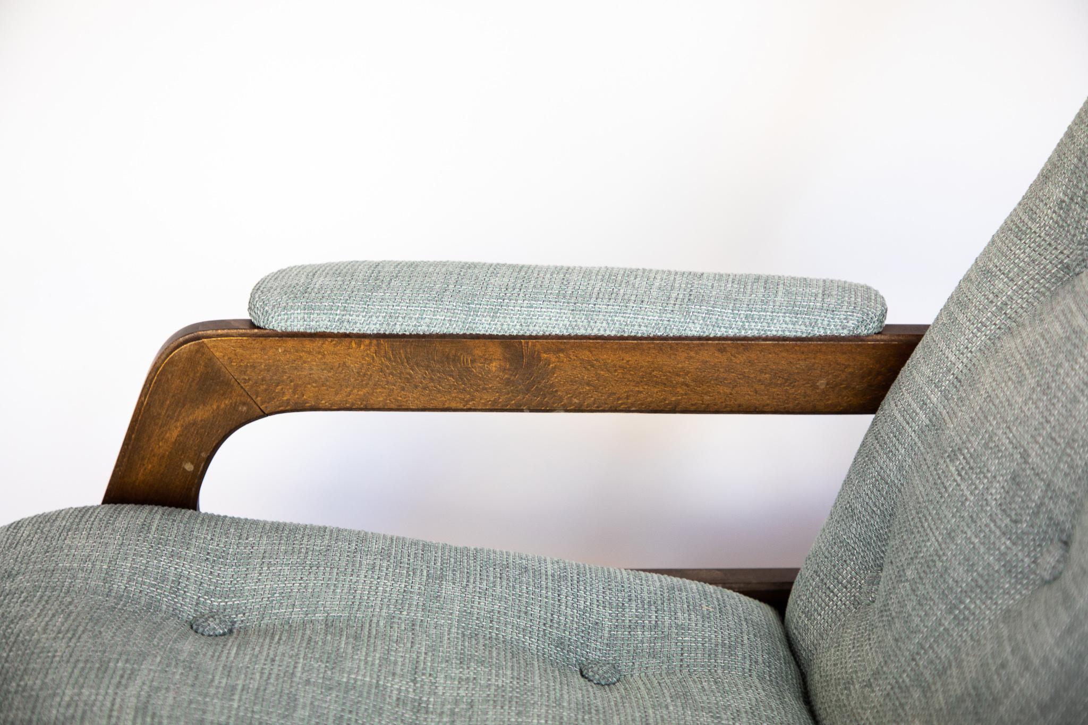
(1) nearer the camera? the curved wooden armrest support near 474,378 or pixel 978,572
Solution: Pixel 978,572.
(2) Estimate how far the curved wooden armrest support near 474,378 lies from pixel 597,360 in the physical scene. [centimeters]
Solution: 7.0 cm.
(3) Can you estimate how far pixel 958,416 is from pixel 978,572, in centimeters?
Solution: 8.8 cm.
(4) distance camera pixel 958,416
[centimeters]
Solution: 71.0 cm.
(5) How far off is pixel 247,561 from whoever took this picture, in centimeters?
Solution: 77.0 cm.
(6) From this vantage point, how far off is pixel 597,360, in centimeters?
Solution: 76.3 cm.
